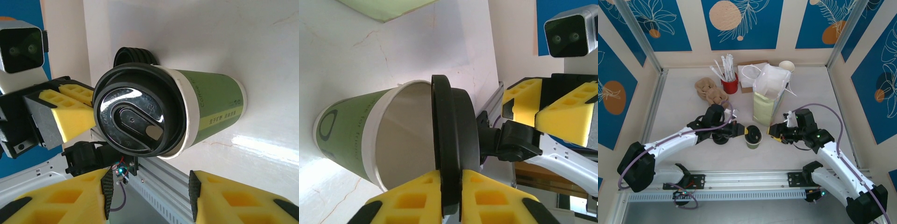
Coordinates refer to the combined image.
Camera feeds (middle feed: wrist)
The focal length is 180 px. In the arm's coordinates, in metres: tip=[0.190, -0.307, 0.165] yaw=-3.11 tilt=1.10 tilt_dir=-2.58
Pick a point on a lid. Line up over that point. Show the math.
Lid: at (455, 139)
Where the gripper would land: (327, 154)
Gap right in the image ≈ -0.009 m (measured in the arm's xy plane; from this camera angle, the point appears right of the landing spot)
Gap up in the image ≈ 0.021 m
Image right, in the arm's axes = (cos(yaw), sin(yaw)) = (cos(-3.11), sin(-3.11)) = (-1.000, -0.032)
Image up, in the arm's axes = (-sin(yaw), cos(yaw)) = (0.032, -1.000)
Move = gap right · image right + gap up · image up = -0.009 · (-1.000, -0.032) + 0.021 · (0.032, -1.000) = (0.010, -0.021) m
Goal = tip + move = (0.190, -0.307) + (0.010, -0.021) = (0.200, -0.328) m
Distance to move = √(0.010² + (-0.021)²) = 0.023 m
Lined up to begin with (within 0.02 m)? 0.023 ≥ 0.02, so no
